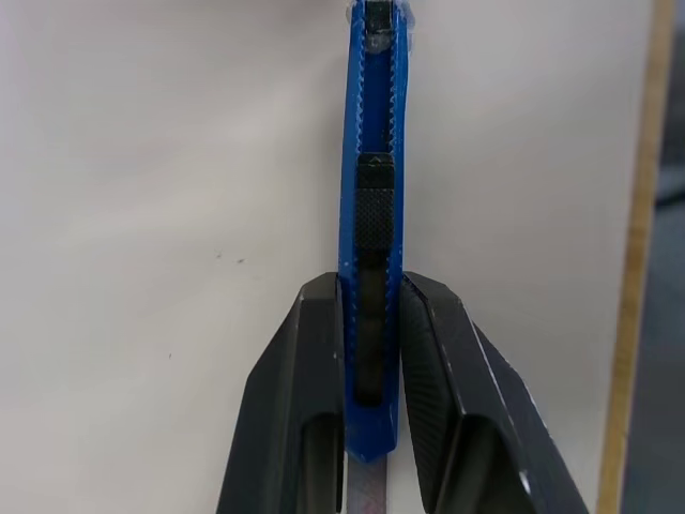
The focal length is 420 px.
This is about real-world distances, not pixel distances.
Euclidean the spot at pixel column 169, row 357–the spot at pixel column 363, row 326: 5.1 centimeters
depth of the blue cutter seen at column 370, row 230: 8.8 centimeters
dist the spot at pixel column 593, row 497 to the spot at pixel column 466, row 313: 5.3 centimeters
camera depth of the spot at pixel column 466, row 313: 7.5 centimeters
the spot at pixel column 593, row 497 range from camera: 8.8 centimeters
